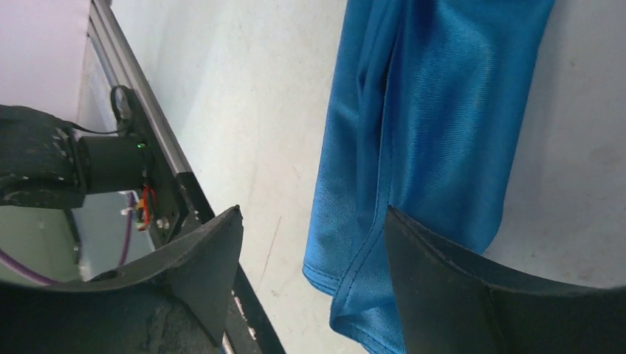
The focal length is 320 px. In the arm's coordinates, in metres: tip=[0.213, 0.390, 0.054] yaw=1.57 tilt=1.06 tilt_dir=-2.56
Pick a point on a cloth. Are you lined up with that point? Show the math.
Cloth: pixel (438, 55)
Where the gripper would land, going straight down: (348, 206)
Error right in the image: about 0.050 m
Error up in the image: about 0.066 m
Image right, in the arm's axes = (cos(yaw), sin(yaw)) = (cos(1.57), sin(1.57)) = (0.001, 1.000)
Image up, in the arm's axes = (-sin(yaw), cos(yaw)) = (-1.000, 0.001)
Move = error right * image right + error up * image up = 0.050 * (0.001, 1.000) + 0.066 * (-1.000, 0.001) = (-0.066, 0.050) m
New position = tip + move = (0.213, 0.390) + (-0.066, 0.050) = (0.147, 0.440) m
Length of the move = sqrt((-0.066)^2 + 0.050^2) = 0.083 m
Lined up (within 0.02 m)? 0.083 >= 0.02, so no
